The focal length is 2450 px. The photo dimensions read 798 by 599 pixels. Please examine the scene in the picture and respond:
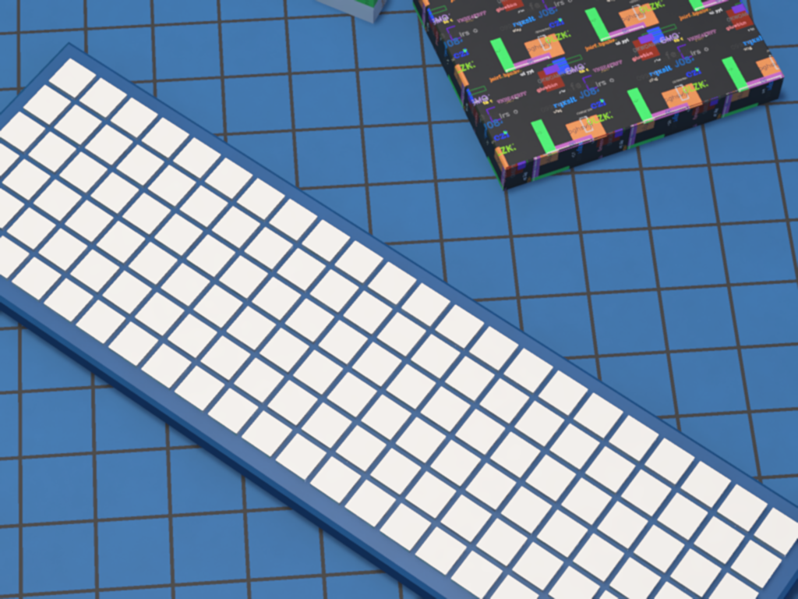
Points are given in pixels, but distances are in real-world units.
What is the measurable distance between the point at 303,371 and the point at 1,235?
0.159 metres

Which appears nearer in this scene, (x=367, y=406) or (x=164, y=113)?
(x=367, y=406)

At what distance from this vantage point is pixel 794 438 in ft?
3.641

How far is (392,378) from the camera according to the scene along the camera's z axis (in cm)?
110.5

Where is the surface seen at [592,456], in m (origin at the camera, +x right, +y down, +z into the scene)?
(0.086, 0.070, 1.088)

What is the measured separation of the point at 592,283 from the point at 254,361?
0.543ft

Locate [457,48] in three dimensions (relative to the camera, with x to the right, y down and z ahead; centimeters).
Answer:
(2.8, -12.1, 118.4)

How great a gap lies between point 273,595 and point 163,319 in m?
0.139

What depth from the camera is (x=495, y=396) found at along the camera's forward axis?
1.098 metres

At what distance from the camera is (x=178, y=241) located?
44.64 inches

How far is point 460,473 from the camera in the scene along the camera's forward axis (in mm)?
1080

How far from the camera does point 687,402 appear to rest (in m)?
1.118

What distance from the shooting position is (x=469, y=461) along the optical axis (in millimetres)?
1083

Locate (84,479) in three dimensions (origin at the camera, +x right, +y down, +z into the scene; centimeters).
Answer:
(-14.1, 8.0, 109.4)

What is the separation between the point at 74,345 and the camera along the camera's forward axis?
1.110m

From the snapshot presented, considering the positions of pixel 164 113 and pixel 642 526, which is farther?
pixel 164 113

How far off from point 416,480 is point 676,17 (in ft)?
0.907

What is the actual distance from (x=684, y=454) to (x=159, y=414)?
9.29 inches

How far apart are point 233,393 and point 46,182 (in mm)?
143

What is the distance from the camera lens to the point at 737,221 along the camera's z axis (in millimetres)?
1164
